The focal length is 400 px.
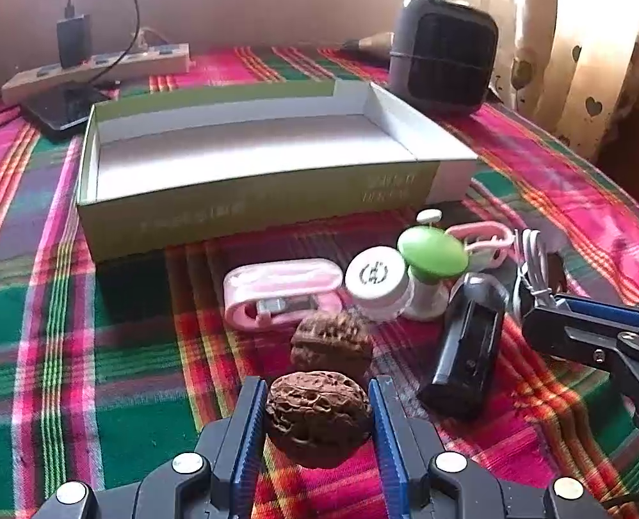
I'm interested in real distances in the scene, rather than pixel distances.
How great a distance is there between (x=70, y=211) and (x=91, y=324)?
0.096m

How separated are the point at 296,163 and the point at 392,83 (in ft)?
0.664

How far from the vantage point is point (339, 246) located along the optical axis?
0.210 meters

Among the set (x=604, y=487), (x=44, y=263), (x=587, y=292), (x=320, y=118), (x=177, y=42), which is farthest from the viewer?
(x=177, y=42)

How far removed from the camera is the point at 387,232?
0.737 ft

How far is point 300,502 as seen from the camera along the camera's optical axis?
11.0 centimetres

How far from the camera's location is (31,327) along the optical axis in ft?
0.470

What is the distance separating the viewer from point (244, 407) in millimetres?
97

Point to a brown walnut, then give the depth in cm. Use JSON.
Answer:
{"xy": [319, 418], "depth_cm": 9.8}

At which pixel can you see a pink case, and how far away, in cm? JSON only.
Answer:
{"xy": [282, 292], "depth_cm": 15.2}

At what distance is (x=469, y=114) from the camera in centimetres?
41.8

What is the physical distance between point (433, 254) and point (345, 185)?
0.070 m

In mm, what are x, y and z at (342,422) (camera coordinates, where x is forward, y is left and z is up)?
(98, -6, -43)

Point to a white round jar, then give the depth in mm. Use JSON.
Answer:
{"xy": [376, 278], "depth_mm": 166}

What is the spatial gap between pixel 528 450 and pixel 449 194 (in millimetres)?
177

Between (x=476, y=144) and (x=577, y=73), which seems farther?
(x=577, y=73)

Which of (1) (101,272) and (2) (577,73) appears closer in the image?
(1) (101,272)

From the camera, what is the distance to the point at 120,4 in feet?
1.505

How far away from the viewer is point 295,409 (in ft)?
0.328

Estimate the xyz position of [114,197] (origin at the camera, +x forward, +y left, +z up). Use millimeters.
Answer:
(160, 92, 29)
